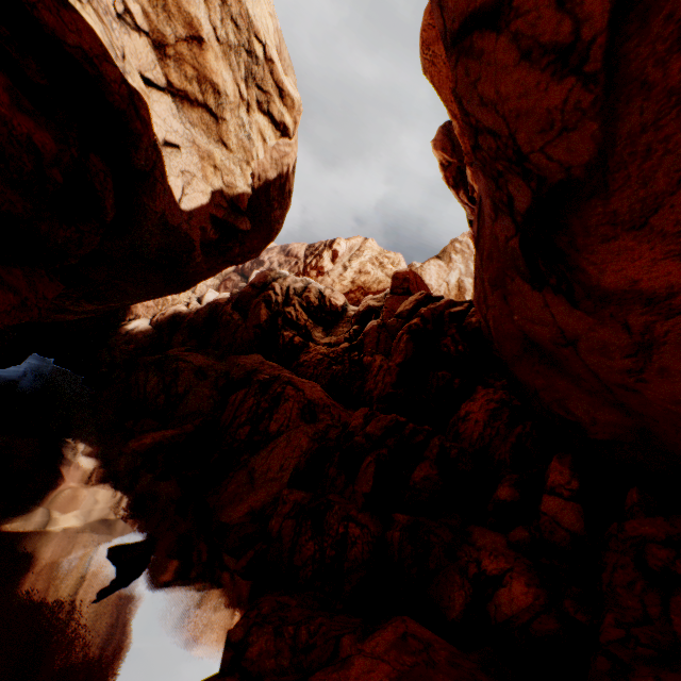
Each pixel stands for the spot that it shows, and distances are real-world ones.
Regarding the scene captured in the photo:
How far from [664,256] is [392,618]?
406 inches

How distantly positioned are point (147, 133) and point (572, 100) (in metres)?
11.4

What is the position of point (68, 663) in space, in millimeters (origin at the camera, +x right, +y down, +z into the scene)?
(-6294, 7476, 7883)

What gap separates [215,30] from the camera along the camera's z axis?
45.9 feet

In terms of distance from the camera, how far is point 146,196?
1260 centimetres

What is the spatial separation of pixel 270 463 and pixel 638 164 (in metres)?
18.5

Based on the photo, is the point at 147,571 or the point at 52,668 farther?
the point at 147,571

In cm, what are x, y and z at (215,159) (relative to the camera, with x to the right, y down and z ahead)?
(-634, -920, 1727)

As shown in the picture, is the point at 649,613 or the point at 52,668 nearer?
the point at 649,613

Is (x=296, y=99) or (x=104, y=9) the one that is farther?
(x=296, y=99)

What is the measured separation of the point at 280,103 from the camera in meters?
18.8

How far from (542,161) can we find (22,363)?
44454mm

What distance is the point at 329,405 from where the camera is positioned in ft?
69.3

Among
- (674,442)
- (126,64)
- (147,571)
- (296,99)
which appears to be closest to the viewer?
(674,442)

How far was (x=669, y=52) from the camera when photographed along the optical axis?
352cm

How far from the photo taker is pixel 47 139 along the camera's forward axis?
732 cm

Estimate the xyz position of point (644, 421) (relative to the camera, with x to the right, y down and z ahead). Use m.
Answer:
(6.99, 1.87, 7.83)

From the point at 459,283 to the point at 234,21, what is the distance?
38566 mm

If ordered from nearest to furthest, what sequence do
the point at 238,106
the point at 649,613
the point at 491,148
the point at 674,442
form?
the point at 491,148 → the point at 649,613 → the point at 674,442 → the point at 238,106

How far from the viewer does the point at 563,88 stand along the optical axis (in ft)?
13.9

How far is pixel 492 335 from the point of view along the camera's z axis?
11.6 metres

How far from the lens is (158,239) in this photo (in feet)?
49.5

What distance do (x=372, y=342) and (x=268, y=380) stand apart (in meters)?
9.50
